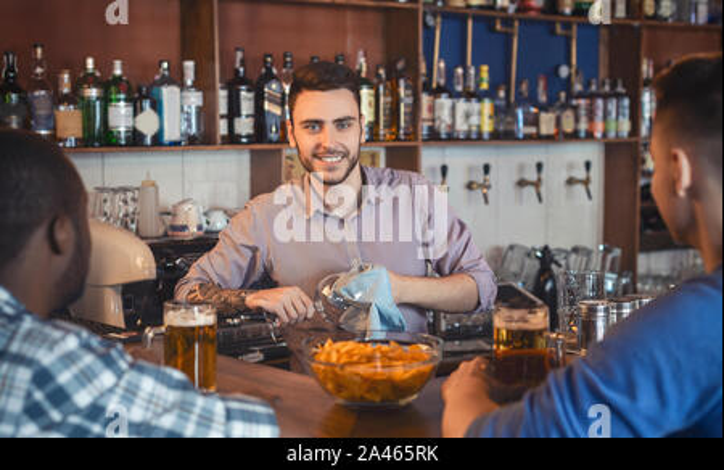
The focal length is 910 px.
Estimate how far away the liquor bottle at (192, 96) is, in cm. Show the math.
Opposite edges: (192, 60), (192, 144)
Actual size ≈ 29.8 cm
Apparent size = 144 - 60 = 84 px
Distance = focal length * actual size / apparent size = 910 * 29.8 / 84 = 322.8 cm
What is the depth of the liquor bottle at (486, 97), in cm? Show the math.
Opposite edges: (484, 64), (487, 139)
Actual size ≈ 33.2 cm
Apparent size = sqrt((487 - 484)^2 + (139 - 64)^2) = 75 px
Distance = focal length * actual size / apparent size = 910 * 33.2 / 75 = 402.8 cm
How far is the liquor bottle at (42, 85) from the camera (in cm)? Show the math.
Opposite edges: (38, 43), (42, 135)
Actual size ≈ 30.0 cm
Apparent size = sqrt((42 - 38)^2 + (135 - 43)^2) = 92 px
Distance = focal length * actual size / apparent size = 910 * 30.0 / 92 = 296.7 cm
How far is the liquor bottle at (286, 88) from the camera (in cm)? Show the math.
Opposite edges: (292, 53), (285, 139)
Actual size ≈ 32.7 cm
Apparent size = sqrt((292 - 285)^2 + (139 - 53)^2) = 86 px
Distance = focal length * actual size / apparent size = 910 * 32.7 / 86 = 346.0 cm
